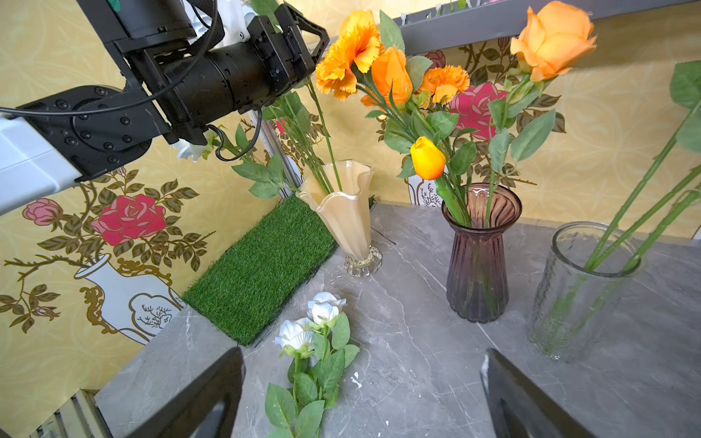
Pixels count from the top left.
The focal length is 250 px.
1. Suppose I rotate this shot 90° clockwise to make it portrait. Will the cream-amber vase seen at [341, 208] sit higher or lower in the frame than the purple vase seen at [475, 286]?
higher
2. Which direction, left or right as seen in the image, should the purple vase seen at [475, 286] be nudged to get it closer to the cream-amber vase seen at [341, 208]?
left
